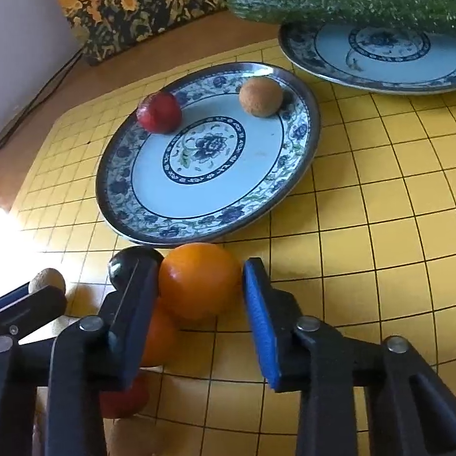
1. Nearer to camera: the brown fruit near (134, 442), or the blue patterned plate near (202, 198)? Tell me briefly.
The brown fruit is closest.
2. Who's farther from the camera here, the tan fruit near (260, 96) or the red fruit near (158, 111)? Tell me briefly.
My answer is the red fruit.
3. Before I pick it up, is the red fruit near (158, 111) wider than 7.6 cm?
Nope
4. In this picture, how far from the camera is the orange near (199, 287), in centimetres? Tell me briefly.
Somewhere near 11.0 cm.
